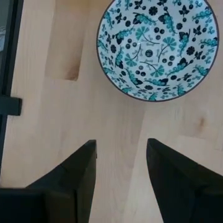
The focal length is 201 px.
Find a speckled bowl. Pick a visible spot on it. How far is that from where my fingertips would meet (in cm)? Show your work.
Where the fingertips would meet: pixel (120, 147), depth ≈ 10.9 cm
Speckled bowl: pixel (158, 47), depth ≈ 24.3 cm
Forward = object depth − fingertip depth = 24.3 − 10.9 = 13.4 cm
Right of the fingertips ≈ 6.0 cm
Down from the fingertips ≈ -9.8 cm
Total distance = √(forward² + right² + down²) = √(13.4² + 6.0² + (-9.8)²) = 17.7 cm
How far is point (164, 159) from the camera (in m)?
0.08
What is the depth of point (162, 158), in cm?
8.3
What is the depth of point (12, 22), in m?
0.27
